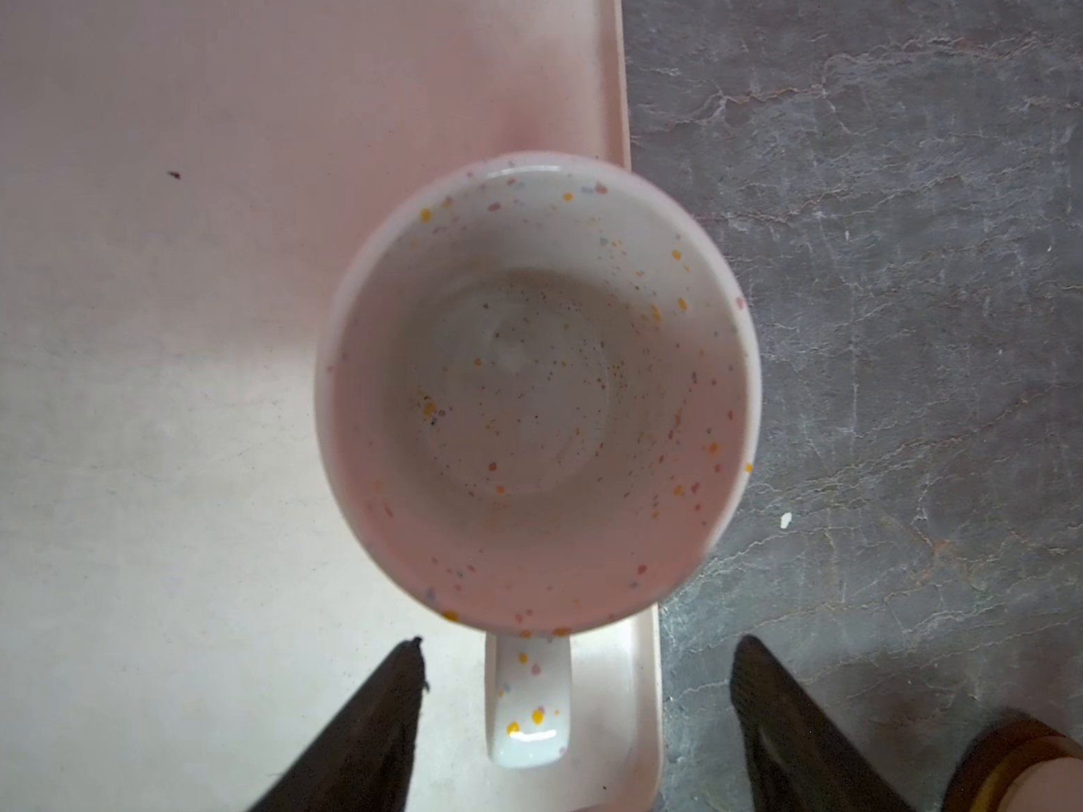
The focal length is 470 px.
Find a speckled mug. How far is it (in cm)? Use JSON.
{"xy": [538, 380], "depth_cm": 18.1}
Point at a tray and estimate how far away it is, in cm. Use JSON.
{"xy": [174, 143], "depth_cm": 15.4}
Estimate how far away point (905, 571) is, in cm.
23.7
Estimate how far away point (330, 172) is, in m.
0.17
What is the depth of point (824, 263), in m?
0.22
